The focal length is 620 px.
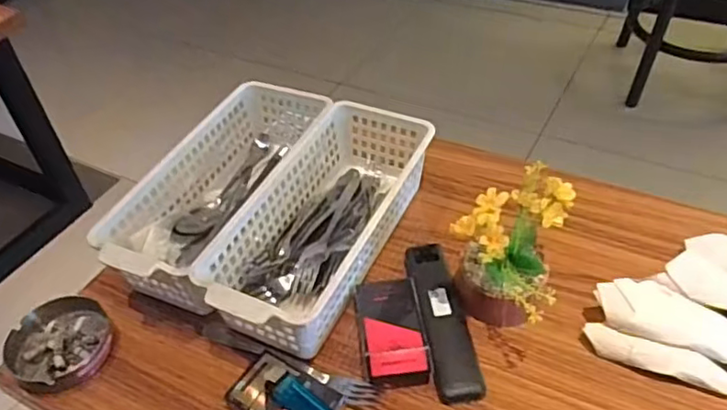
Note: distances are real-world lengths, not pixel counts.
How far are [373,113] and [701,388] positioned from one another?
415 mm

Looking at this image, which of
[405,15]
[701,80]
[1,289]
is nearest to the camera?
[1,289]

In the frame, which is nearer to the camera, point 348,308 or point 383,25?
point 348,308

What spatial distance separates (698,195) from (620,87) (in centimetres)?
36.4

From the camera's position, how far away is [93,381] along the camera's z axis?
562mm

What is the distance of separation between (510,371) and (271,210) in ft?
0.906

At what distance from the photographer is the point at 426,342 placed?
544 mm

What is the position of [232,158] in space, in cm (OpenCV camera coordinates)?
(-15.8, -5.6, 74.5)

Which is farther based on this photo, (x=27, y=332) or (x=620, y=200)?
(x=620, y=200)

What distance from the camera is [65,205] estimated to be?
1.352m

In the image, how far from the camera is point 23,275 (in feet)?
4.343

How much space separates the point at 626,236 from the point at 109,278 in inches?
21.50

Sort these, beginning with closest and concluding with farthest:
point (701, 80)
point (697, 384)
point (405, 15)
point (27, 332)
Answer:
point (697, 384), point (27, 332), point (701, 80), point (405, 15)

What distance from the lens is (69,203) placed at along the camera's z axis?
1351 millimetres

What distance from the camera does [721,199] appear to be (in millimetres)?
1364

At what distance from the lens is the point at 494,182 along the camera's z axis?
2.420ft

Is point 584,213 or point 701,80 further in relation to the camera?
point 701,80

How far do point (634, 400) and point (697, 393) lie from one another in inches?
2.00

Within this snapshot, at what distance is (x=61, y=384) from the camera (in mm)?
553

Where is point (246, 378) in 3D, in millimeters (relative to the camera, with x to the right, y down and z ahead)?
(-102, 151, 537)

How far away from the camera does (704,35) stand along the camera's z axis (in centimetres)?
165.5

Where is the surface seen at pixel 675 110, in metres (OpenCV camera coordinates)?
(0.783, -0.236, 1.546)

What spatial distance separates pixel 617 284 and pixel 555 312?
62 mm
